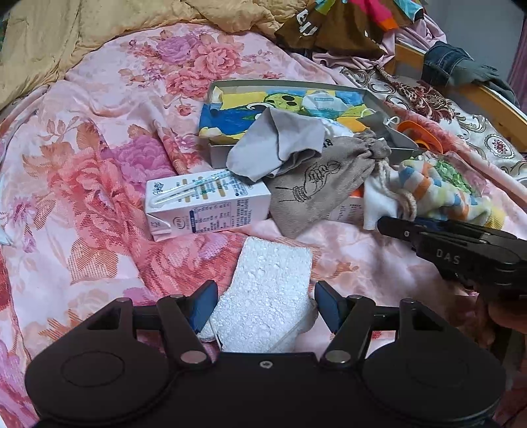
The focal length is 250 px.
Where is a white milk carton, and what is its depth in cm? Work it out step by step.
Pixel: (222, 204)
Edges: (145, 212), (269, 191)
Size in pixels = √((269 - 145)² + (212 - 191)²) = 126 px
True size ≈ 11.3 cm
Distance = focal length × true size / size in pixels = 250 × 11.3 / 126 = 22.4 cm
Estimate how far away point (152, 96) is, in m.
0.35
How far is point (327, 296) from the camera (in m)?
0.12
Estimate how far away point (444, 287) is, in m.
0.21
